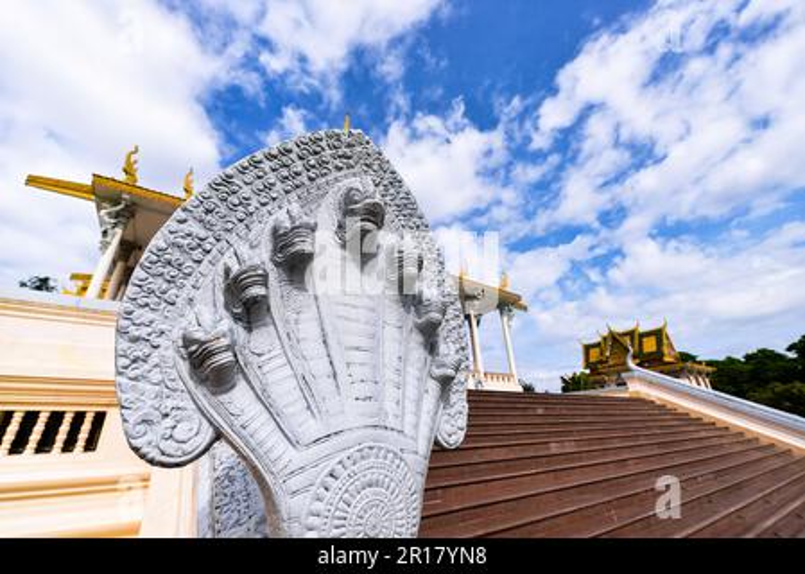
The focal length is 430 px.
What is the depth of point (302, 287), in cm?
163.1
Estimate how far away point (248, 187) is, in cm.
164.9
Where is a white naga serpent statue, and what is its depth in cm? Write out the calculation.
Pixel: (300, 339)
Opposite edges: (257, 153), (346, 533)
Size in pixels = sqrt((346 - 257)^2 + (533 - 153)^2) = 390 px
Actual size ≈ 140.0 cm
Depth = focal length * actual size / size in pixels = 430 * 140.0 / 390 = 154.4 cm
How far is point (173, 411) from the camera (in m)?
1.40
